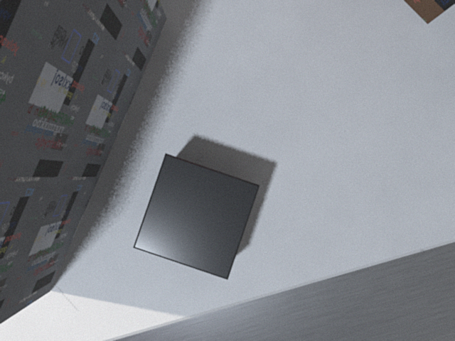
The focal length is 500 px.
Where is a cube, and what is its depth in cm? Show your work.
Location: (196, 216)
Edge pixels: (149, 200), (243, 232)
Size in the image = √((243 − 149)² + (232 − 200)²) = 99 px
Real size ≈ 4.4 cm
Distance from the camera = focal length × real size / size in the image = 500 × 4.4 / 99 = 22.2 cm
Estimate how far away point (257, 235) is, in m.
0.270
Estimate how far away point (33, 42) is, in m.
0.137
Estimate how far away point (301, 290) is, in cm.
90.8
